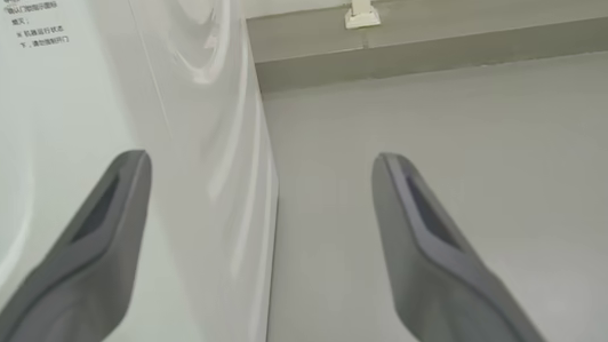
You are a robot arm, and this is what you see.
| depth at pixel x=477, y=220 | 807 millimetres. |
| farther item, pixel x=23, y=305 vs pixel x=383, y=128 | Pixel x=383, y=128. |
| depth of pixel x=350, y=101 | 1121 millimetres. |
| straight-line distance pixel x=23, y=305 to pixel x=477, y=220 | 784 millimetres. |
| distance from camera to pixel x=448, y=81 | 1123 millimetres. |
| pixel x=457, y=278 vs pixel x=593, y=159 farther | Pixel x=593, y=159. |
| Euclidean pixel x=593, y=159–pixel x=457, y=278 | 888 millimetres. |
| estimated 3D distance, pixel x=383, y=128 to pixel x=448, y=81 | 200 millimetres. |
